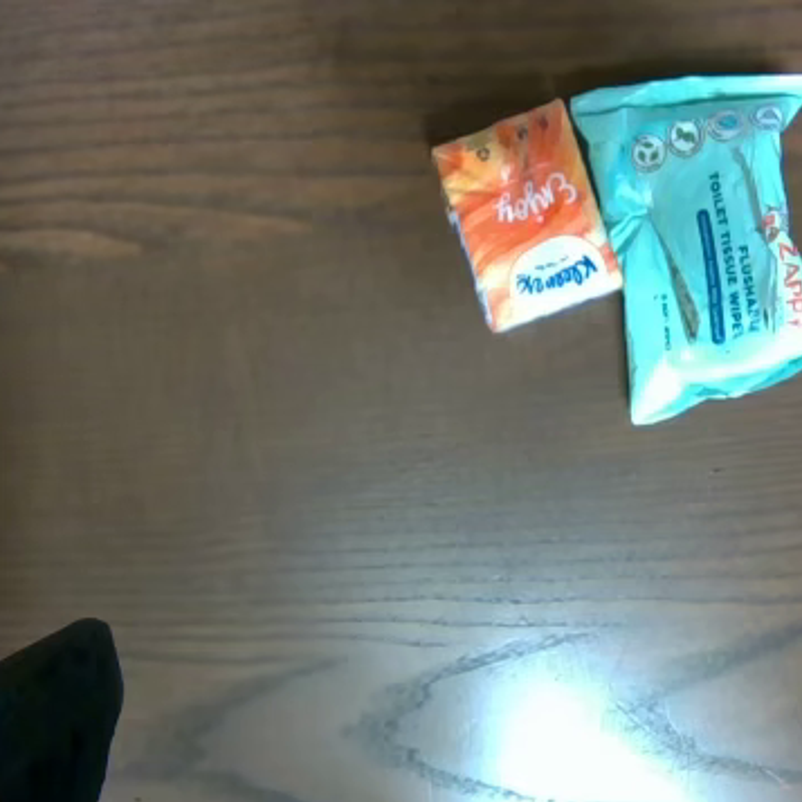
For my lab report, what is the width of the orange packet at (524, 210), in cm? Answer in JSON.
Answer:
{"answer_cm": 5.1}
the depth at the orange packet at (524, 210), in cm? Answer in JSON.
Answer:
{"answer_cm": 27.1}
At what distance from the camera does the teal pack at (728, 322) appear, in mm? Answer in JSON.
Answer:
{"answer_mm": 258}
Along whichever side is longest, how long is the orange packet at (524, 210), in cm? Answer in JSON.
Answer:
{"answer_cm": 7.4}
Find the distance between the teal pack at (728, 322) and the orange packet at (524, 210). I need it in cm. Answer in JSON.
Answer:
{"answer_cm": 8.4}
